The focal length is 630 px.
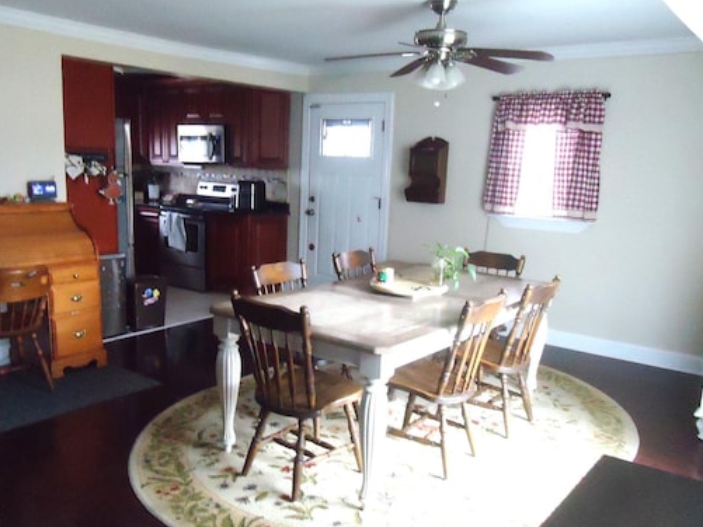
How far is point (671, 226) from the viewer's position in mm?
4535

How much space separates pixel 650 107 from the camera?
4538mm

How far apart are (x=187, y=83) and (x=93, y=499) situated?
5.01 m

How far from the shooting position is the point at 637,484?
1.22 metres

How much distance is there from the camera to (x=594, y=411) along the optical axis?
12.3 feet

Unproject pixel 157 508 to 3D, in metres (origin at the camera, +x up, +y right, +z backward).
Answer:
(-1.00, -0.79, -2.50)

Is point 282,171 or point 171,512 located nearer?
point 171,512

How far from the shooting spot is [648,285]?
15.3 feet

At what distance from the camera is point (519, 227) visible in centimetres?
514

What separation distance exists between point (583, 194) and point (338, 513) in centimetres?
325

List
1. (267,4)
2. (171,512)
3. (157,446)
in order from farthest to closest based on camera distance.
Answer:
(267,4)
(157,446)
(171,512)

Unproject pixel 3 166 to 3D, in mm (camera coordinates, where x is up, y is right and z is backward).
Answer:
(631, -2256, -4021)

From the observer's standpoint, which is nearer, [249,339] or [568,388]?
[249,339]

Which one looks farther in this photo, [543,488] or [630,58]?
[630,58]

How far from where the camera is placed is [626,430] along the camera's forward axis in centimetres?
349

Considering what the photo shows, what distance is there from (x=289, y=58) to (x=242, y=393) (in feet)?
10.5

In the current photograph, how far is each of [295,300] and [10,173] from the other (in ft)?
7.59

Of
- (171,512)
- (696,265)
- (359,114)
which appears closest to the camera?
(171,512)

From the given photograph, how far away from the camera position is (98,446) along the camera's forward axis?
301 cm

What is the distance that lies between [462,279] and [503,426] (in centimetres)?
91

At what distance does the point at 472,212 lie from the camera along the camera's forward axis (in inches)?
211

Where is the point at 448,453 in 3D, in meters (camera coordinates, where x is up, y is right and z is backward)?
(-0.90, 0.46, -2.97)

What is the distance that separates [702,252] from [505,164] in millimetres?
1533
